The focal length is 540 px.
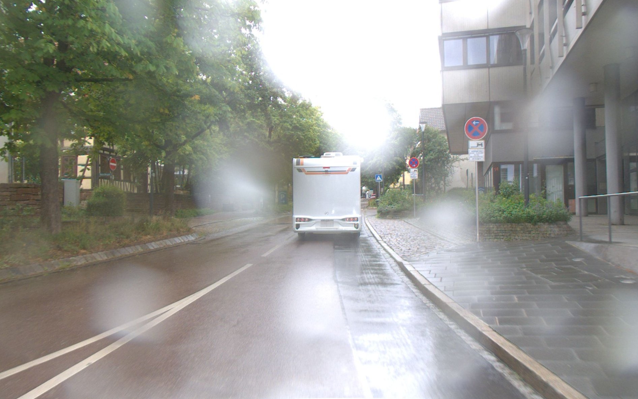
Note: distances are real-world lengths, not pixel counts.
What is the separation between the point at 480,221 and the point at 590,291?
802 cm

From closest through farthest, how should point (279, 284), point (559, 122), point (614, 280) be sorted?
1. point (614, 280)
2. point (279, 284)
3. point (559, 122)

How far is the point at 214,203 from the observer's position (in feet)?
143

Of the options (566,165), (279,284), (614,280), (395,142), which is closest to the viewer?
(614,280)

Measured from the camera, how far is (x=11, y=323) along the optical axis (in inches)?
255

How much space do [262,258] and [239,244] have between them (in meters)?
3.90

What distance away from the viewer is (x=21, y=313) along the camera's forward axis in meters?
6.91

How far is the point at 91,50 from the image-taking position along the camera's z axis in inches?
443

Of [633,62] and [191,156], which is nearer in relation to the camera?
[633,62]

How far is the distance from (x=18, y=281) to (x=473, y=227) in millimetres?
11442

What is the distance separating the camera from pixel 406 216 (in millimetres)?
30116

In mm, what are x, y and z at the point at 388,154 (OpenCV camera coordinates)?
(7698, -4686, 59898)

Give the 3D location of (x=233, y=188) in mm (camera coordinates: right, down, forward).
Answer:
(-8240, -1033, 52704)

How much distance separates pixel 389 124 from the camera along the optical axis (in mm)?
60636

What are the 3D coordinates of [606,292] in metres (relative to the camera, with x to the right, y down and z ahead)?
(3.78, 1.17, 7.12)

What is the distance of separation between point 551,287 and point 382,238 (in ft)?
33.3

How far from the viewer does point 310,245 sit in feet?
50.8

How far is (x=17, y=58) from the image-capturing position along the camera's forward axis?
12.4m

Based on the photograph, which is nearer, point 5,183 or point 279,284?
point 279,284

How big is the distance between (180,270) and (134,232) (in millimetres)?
6122

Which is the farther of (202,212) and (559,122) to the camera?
(202,212)

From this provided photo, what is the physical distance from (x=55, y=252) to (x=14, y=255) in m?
1.09

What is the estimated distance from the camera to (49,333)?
588cm
